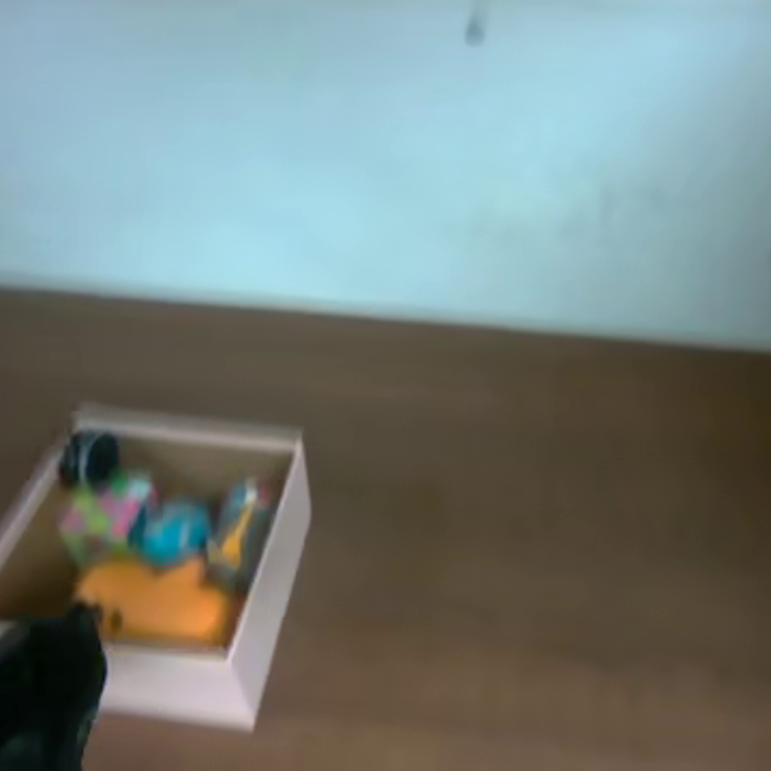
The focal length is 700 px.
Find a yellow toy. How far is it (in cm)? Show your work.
Location: (157, 607)
Edges: (78, 600), (232, 600)
Apparent span = 232 − 78 = 154 px
Physical span ≈ 10.8 cm
Depth = focal length × physical span / apparent span = 700 × 10.8 / 154 = 49.1 cm
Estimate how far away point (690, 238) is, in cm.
75.9
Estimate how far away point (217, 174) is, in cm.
74.8
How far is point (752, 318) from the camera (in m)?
0.824
